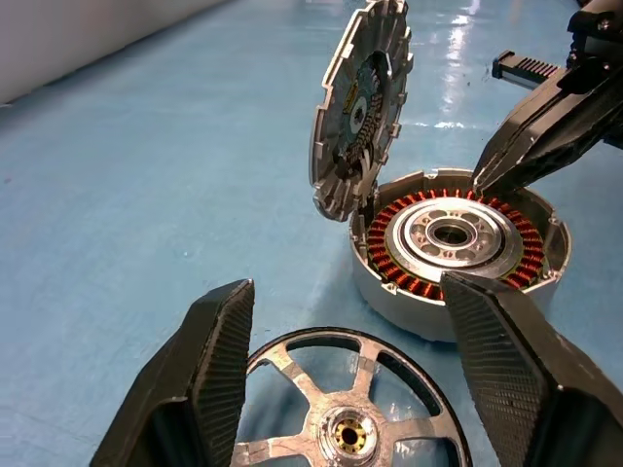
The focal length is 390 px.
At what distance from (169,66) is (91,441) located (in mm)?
452

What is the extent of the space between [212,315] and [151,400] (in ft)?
0.070

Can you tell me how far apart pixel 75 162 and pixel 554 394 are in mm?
362

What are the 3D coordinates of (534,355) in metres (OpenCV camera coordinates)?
(0.039, 0.020, 0.067)

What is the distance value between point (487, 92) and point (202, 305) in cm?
34.6

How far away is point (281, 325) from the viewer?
0.593 ft

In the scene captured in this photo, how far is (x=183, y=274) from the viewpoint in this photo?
0.690 feet

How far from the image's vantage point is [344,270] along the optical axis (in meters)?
0.204

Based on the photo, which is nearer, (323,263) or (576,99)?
(576,99)

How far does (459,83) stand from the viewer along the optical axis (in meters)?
0.360

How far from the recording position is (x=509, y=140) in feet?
0.541

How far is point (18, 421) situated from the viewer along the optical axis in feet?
0.516

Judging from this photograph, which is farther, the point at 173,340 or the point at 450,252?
the point at 450,252

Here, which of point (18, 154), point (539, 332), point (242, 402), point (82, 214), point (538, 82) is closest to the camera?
point (539, 332)

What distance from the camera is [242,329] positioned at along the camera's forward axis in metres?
0.095

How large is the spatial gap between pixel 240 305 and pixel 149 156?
0.264 m

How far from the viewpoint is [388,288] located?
0.157 metres

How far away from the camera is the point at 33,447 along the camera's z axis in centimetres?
15.0

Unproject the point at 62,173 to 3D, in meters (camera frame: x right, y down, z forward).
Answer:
(-0.204, -0.054, 0.303)

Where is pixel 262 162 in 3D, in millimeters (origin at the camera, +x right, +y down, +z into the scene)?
(-40, -58, 289)

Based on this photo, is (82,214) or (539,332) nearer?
(539,332)

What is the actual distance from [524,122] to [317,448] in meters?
0.153

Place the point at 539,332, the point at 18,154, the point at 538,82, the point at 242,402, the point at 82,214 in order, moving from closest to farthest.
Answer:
1. the point at 539,332
2. the point at 242,402
3. the point at 538,82
4. the point at 82,214
5. the point at 18,154
